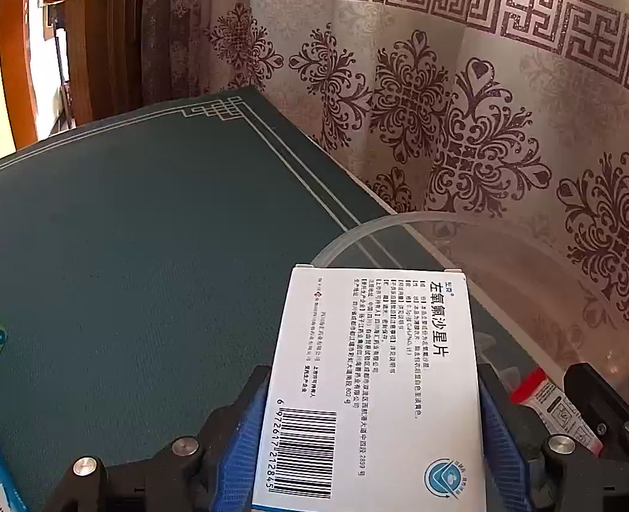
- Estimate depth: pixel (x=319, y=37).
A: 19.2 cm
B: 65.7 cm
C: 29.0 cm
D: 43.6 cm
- D
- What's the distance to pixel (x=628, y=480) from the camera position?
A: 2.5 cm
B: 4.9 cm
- B
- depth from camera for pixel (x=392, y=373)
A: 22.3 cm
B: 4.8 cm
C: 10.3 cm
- C
